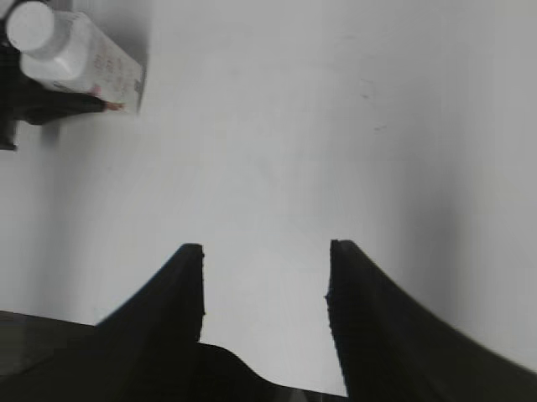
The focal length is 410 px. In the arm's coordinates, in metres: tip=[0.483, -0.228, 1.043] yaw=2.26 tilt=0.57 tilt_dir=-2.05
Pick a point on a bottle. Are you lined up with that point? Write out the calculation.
Bottle: at (83, 54)
Going straight down, the gripper lands at: (329, 239)
Offset right in the image ≈ -0.181 m
Offset up in the image ≈ 0.147 m
Image right, in the arm's axes = (cos(yaw), sin(yaw)) = (cos(2.26), sin(2.26)) = (-0.636, 0.772)
Image up, in the arm's axes = (-sin(yaw), cos(yaw)) = (-0.772, -0.636)
Move = offset right × image right + offset up × image up = -0.181 × (-0.636, 0.772) + 0.147 × (-0.772, -0.636) = (0.002, -0.233) m
Target = tip + move = (0.483, -0.228) + (0.002, -0.233) = (0.485, -0.461) m
Length of the move = √(0.002² + (-0.233)²) = 0.233 m
Lined up (within 0.02 m)? 0.233 ≥ 0.02, so no
